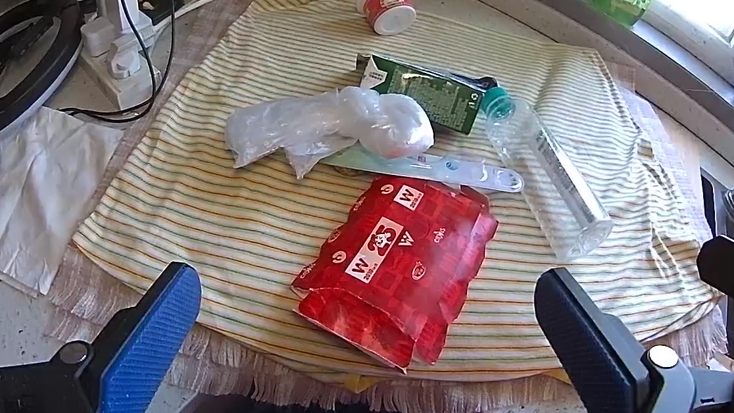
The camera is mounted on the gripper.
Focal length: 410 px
- Give the pixel coordinates of the striped cloth. Write 'unknown' for anything that's not in the picture.
- (231, 199)
- Say the depth of the tipped red-and-white cup. (in millimeters)
Write 'unknown' for anything that's not in the picture.
- 462 millimeters
- Planning a pinch grasp: is the red snack bag narrower than the 160 millimeters finger gap? Write 'unknown' for anything that's not in the picture.
- yes
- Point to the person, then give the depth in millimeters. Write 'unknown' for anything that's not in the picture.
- unknown
